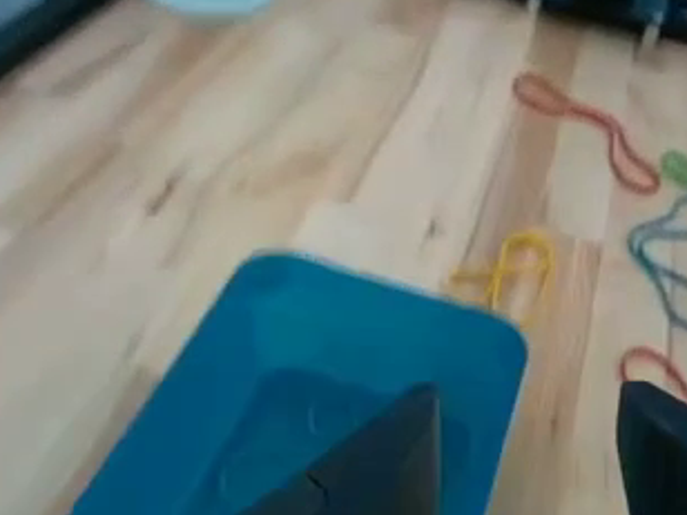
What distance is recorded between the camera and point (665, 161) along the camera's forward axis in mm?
495

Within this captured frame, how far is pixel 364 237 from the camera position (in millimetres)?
428

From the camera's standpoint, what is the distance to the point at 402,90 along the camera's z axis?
542mm

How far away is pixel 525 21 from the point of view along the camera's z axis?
2.086ft

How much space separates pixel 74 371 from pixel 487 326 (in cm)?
19.3

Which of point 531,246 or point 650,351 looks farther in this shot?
point 531,246

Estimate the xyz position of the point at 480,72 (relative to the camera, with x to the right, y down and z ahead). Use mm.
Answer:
(109, -146, 567)

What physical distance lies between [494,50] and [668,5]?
18.2cm

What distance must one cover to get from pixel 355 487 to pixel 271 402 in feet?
0.900

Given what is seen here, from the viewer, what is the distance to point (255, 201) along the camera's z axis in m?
0.446

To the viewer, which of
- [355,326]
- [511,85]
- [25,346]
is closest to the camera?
[355,326]

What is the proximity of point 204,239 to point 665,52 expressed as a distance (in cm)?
44.6

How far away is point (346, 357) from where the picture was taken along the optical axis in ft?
1.131

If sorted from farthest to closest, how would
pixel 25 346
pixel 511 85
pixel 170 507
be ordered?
pixel 511 85 → pixel 25 346 → pixel 170 507

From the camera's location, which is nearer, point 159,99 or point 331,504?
point 331,504

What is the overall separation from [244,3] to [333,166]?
203 millimetres

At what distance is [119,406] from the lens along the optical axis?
34.4 centimetres

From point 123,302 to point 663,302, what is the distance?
0.967ft

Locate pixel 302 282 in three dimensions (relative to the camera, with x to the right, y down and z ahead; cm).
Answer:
(-1.7, 1.1, 32.8)

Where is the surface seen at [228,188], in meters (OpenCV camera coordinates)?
(-0.066, -0.041, 0.453)

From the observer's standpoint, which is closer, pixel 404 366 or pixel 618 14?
pixel 404 366

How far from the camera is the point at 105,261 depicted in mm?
407

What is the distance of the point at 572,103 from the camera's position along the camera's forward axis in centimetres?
54.4
